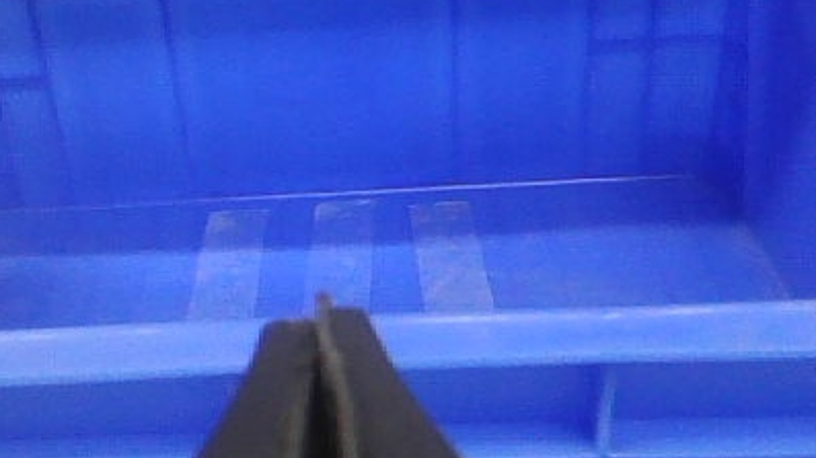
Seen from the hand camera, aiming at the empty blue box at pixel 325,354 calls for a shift up.
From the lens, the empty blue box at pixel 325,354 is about 4 inches away.
